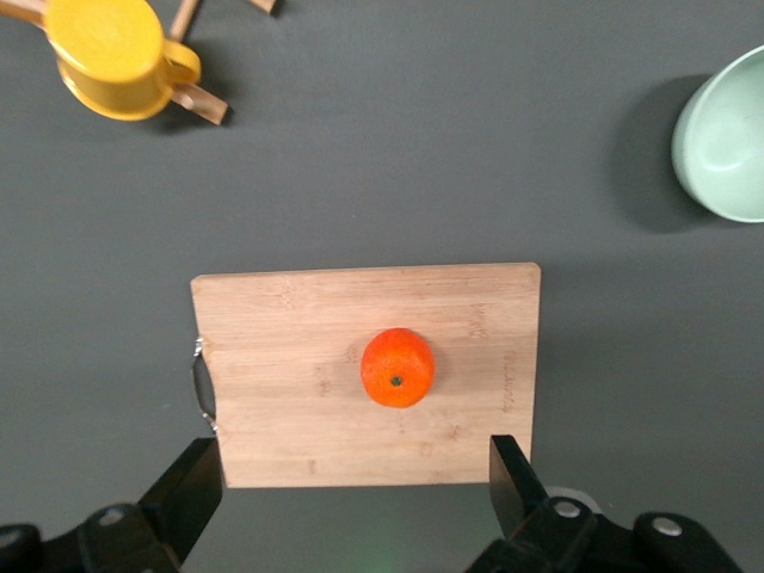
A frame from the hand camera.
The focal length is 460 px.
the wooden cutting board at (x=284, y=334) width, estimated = 0.326 metres.
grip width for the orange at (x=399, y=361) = 0.067 metres.
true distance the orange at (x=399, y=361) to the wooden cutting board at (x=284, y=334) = 0.125 metres.
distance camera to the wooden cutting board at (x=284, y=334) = 0.456 metres.
